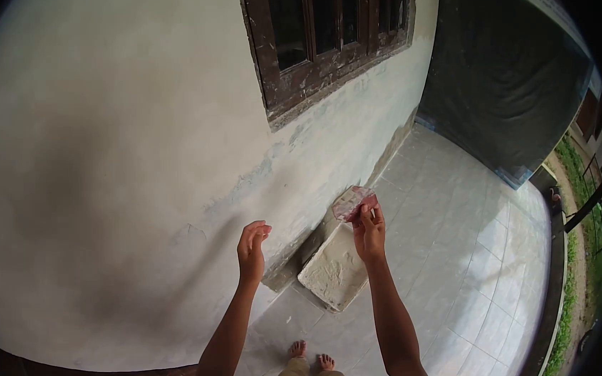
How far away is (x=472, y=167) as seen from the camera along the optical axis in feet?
6.532

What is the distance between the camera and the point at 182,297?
511 millimetres

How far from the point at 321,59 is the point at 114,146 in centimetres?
52.7

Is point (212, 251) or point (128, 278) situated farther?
point (212, 251)

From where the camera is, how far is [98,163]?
0.234 m

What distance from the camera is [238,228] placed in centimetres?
56.0

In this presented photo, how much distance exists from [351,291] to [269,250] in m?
0.453

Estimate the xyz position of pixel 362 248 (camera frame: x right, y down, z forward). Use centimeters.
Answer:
(14.4, 13.7, 47.6)

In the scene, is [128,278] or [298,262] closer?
[128,278]

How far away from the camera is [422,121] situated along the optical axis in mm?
2278

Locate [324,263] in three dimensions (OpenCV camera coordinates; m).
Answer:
(0.117, 0.371, 1.027)

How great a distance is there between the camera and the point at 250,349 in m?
1.130

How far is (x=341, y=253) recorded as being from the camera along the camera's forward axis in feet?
3.443

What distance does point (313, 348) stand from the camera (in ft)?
3.633

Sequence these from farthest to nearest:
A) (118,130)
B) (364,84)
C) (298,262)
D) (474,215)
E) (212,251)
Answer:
1. (474,215)
2. (298,262)
3. (364,84)
4. (212,251)
5. (118,130)

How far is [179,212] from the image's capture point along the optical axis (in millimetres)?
369

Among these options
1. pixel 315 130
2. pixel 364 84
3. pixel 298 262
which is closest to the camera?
pixel 315 130

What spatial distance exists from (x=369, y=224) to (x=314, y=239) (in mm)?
817

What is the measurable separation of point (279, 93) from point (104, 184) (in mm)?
404

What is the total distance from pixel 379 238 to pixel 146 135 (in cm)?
48.5

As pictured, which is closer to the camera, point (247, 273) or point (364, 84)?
point (247, 273)

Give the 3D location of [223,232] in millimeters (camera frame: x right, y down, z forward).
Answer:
(-194, 113, 521)

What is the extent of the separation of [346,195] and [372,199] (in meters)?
0.072
